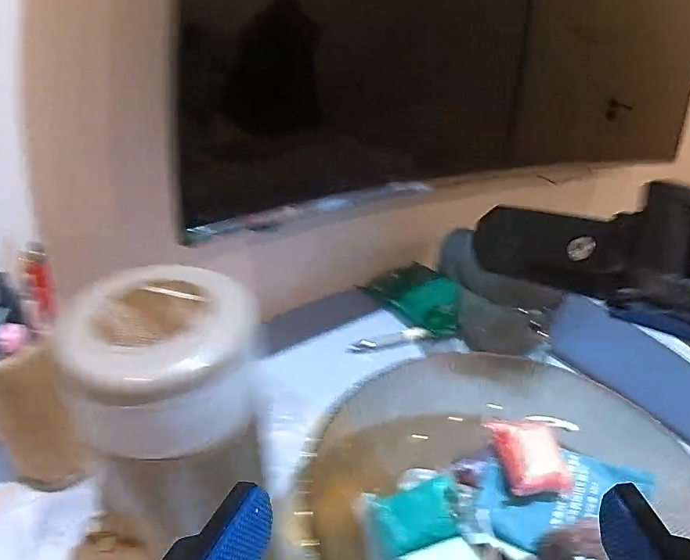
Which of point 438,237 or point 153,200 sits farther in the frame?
point 438,237

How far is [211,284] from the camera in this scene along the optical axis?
0.146 m

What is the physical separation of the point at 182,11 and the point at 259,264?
0.270 metres

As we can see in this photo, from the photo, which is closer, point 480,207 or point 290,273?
point 290,273

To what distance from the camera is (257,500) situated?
0.103 meters

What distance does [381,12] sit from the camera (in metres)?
0.299

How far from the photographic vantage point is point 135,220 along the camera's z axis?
0.364 metres

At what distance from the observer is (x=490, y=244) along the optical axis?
0.122m

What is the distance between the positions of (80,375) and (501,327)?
0.346 m

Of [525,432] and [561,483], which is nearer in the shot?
[561,483]

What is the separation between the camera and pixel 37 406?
10.40 inches

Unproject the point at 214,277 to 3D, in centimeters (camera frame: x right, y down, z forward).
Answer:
(-4.2, -0.2, 15.1)

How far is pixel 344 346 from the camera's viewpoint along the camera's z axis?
0.449 metres

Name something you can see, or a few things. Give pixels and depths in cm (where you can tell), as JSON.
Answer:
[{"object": "wide glass bowl", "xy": [359, 415]}, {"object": "woven pen cup", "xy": [14, 400]}, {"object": "white lidded jar", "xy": [163, 360], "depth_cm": 12.1}, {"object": "dark screen", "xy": [437, 32], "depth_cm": 33.6}]

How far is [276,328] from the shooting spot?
47.4 cm

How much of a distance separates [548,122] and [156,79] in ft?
1.277

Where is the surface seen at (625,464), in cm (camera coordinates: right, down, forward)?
(19.3, 12.5, 27.4)

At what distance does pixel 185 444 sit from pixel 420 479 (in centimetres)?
20.5
